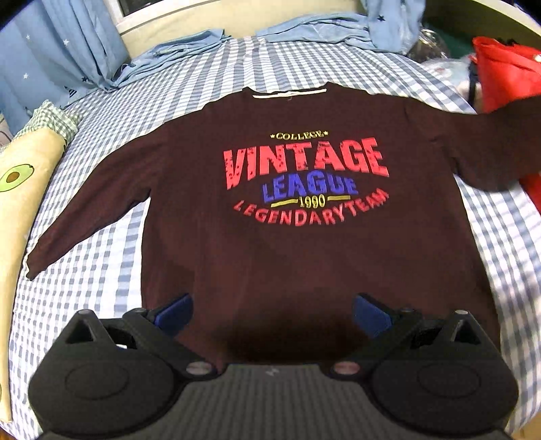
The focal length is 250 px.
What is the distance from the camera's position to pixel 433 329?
78 mm

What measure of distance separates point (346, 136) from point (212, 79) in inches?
19.90

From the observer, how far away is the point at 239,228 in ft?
1.202

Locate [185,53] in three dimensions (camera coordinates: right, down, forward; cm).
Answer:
(-38.7, -79.3, 84.6)

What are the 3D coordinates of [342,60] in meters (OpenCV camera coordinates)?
(0.227, -0.575, 0.665)

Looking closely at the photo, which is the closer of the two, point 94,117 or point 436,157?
point 436,157

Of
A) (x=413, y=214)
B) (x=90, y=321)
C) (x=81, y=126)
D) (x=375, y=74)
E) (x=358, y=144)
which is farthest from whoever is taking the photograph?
(x=81, y=126)

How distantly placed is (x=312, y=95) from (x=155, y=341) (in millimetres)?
617

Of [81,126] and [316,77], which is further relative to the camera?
[81,126]

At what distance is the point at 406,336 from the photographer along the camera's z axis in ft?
0.239

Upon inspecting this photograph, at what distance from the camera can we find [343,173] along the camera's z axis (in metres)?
0.405

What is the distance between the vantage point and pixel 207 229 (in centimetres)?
37.1

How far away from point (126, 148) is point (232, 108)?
0.884ft

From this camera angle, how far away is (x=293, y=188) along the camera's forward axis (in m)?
0.396

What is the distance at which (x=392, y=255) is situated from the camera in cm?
31.2

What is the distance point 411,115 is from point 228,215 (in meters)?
0.446

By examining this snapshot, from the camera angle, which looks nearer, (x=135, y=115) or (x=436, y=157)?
(x=436, y=157)

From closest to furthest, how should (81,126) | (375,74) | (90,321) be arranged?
(90,321)
(375,74)
(81,126)

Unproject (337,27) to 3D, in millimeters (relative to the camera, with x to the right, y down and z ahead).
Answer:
(268, -864, 766)

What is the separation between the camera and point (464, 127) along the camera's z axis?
388mm

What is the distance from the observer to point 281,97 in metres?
0.550

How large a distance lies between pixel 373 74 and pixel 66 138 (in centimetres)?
105.5
